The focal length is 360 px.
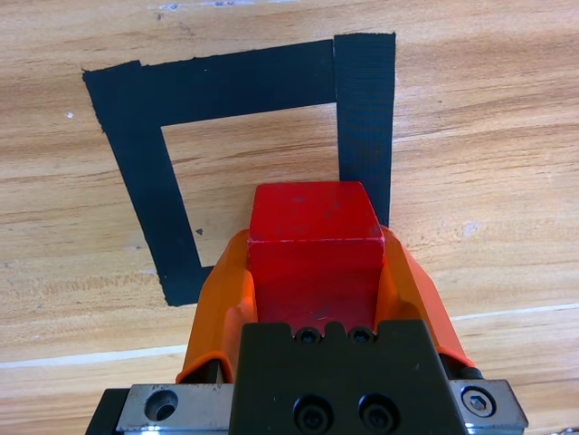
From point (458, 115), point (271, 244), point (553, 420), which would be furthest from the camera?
point (553, 420)

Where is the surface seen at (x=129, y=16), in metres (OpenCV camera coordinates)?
(-0.049, -0.062, 0.108)

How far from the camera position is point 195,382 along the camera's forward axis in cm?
8.3

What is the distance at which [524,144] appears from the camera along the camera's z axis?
0.132 meters

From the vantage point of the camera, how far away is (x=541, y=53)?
0.117 meters

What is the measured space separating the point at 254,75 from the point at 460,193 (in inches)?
3.61

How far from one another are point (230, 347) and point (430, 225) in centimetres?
10.0

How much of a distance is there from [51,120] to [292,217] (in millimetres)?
91

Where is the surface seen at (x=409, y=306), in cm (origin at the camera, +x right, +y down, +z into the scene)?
(3.3, 2.3, 9.6)

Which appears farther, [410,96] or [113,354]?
[113,354]

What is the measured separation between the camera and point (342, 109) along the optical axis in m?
0.124

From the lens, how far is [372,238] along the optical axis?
0.106 m

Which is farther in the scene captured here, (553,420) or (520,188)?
(553,420)

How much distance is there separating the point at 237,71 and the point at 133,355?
0.493ft

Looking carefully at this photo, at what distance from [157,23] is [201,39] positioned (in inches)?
0.54

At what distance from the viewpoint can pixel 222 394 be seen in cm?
7.5

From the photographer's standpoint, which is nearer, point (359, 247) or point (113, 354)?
point (359, 247)

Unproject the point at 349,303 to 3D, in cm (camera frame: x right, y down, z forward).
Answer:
(2.0, 2.8, 11.8)

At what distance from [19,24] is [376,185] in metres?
0.129

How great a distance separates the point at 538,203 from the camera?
145 mm

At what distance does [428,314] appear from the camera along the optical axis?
92 millimetres

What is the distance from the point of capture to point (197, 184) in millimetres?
136

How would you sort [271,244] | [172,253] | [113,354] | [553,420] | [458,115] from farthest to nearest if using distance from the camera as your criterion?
[553,420] > [113,354] > [172,253] > [458,115] > [271,244]
